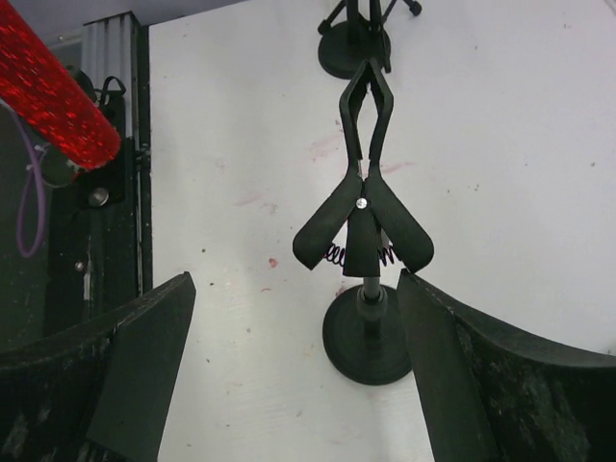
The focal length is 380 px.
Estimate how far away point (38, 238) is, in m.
0.461
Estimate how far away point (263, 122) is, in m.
0.552
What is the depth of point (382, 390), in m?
0.400
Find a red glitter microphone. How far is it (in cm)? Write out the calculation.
Position in the image: (37, 87)
Endpoints: (18, 112), (65, 71)
Span in the image = √((65 − 18)² + (112 − 71)²) = 62 px
Physical span ≈ 3.7 cm
Distance from the camera = focal length × physical span ÷ span in the image = 380 × 3.7 ÷ 62 = 22.7 cm
